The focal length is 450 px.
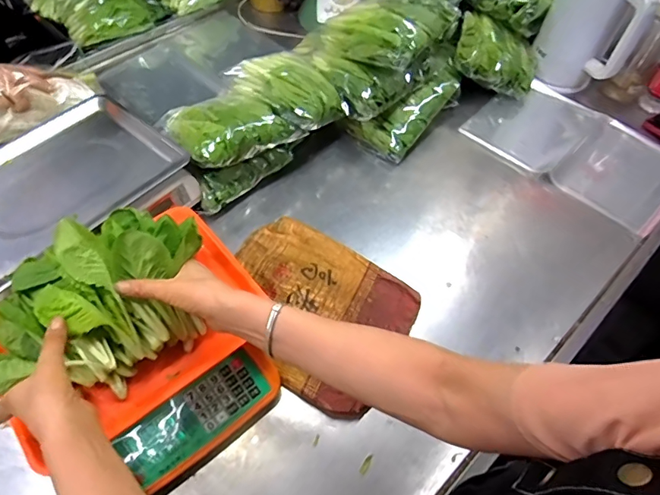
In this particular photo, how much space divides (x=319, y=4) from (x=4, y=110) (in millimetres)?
706

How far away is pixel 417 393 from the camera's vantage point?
379 millimetres

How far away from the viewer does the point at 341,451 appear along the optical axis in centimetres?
59.1

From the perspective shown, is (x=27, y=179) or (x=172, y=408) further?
(x=27, y=179)

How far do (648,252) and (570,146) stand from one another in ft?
1.136

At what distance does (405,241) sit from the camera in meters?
0.777

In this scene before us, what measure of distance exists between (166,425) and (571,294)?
24.54 inches

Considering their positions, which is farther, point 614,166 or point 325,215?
point 614,166

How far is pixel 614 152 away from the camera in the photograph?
952mm

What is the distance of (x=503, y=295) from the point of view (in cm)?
72.7

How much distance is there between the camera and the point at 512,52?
92.9 centimetres

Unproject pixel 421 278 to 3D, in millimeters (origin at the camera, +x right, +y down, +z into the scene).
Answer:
(146, 49, 728)

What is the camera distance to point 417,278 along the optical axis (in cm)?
72.8

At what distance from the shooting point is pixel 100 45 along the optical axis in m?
0.995

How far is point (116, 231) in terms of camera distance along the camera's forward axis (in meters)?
0.504

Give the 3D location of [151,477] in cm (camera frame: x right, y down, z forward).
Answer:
(-20.8, 26.7, 52.3)

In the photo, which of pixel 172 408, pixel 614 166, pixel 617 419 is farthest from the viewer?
pixel 614 166

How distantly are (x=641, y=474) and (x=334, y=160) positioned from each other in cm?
75.1

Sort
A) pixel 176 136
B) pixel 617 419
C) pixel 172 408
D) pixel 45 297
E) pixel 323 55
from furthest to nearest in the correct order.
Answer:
1. pixel 323 55
2. pixel 176 136
3. pixel 172 408
4. pixel 45 297
5. pixel 617 419

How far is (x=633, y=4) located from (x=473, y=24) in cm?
26.5

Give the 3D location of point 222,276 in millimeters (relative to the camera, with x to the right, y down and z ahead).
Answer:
(-144, 39, 601)

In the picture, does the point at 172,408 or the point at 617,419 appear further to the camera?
the point at 172,408

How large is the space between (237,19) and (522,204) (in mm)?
797
